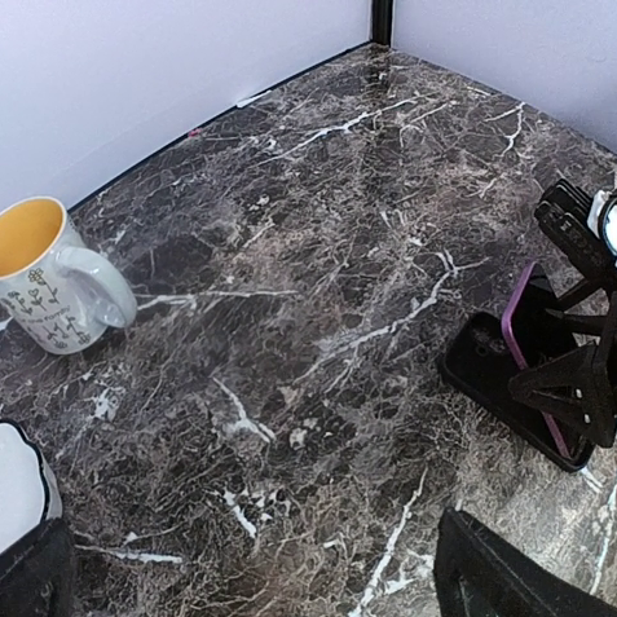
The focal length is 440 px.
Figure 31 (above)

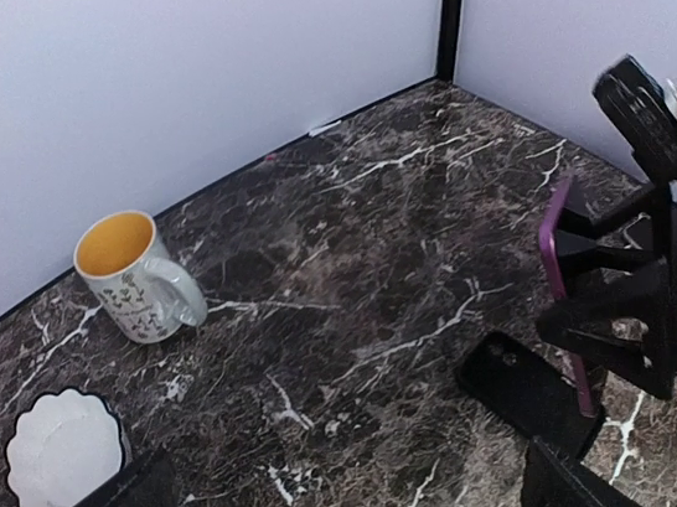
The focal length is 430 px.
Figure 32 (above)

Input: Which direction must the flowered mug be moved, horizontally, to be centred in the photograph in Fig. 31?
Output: right
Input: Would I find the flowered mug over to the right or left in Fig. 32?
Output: left
